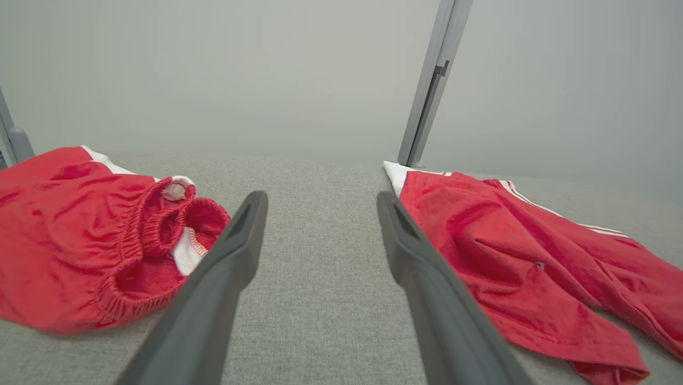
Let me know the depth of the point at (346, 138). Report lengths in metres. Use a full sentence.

The point at (346, 138) sits 0.720 m from the camera.

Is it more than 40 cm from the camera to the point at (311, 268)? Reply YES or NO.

NO

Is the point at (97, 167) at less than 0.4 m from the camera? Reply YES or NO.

YES

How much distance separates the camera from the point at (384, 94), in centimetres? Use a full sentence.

The point at (384, 94) is at a depth of 67.1 cm.

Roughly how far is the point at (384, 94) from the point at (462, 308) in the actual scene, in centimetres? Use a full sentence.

Between the point at (384, 94) and the point at (462, 308), the distance is 66.1 cm.

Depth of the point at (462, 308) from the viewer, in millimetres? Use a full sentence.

The point at (462, 308) has a depth from the camera of 65 mm.

